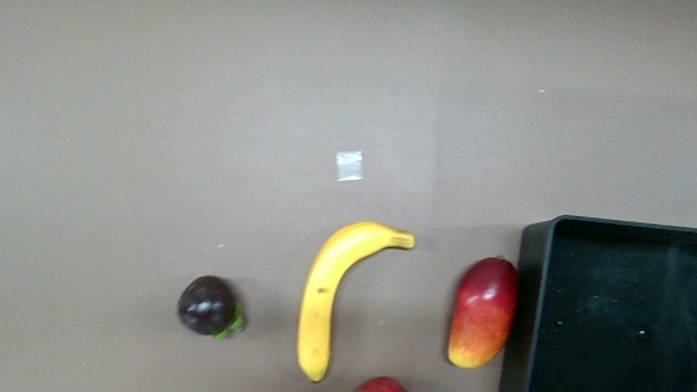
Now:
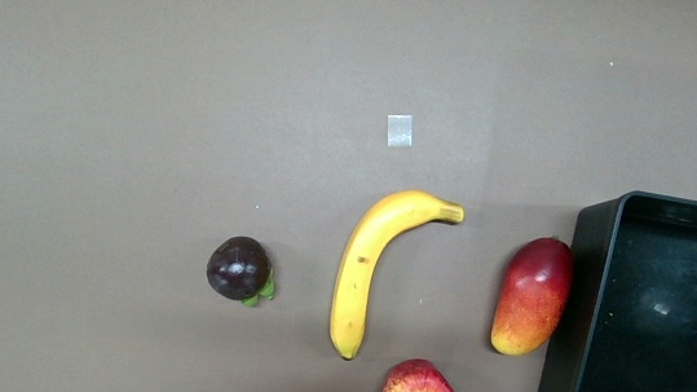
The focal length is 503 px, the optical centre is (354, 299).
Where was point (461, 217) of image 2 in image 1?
[411, 244]
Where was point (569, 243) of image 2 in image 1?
[514, 261]
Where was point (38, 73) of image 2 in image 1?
[3, 131]
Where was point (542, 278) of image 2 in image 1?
[489, 297]
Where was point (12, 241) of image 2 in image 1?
out of view
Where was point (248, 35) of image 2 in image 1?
[201, 85]
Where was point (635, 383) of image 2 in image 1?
[586, 385]
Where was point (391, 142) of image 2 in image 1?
[342, 177]
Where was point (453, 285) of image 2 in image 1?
[410, 305]
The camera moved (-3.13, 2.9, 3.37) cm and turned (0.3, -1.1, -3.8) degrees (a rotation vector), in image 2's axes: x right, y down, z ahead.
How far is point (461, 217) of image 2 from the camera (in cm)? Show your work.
In image 1: (411, 244)
Lens distortion: small
With the camera's turn undone = (411, 244) rotated by (-0.3, 1.1, 3.8) degrees = (424, 251)
Shift in x = 424 - 461 = -37 px
Pixels from centre = 424 - 354 = 70 px
Depth = (focal length × move right - pixels from centre × move ahead) / shift = (503 × (-3.13) - 70 × 3.37) / (-37) = (-1574.39 - 235.9) / (-37) = -1810.29 / (-37) = 48.9 cm
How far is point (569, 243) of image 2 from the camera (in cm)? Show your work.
In image 1: (514, 261)
Lens distortion: small
With the camera's turn undone = (514, 261) rotated by (-0.3, 1.1, 3.8) degrees = (527, 274)
Shift in x = 527 - 569 = -42 px
Pixels from centre = 527 - 354 = 173 px
Depth = (focal length × move right - pixels from centre × move ahead) / shift = (503 × (-3.13) - 173 × 3.37) / (-42) = (-1574.39 - 583.01) / (-42) = -2157.4 / (-42) = 51.4 cm
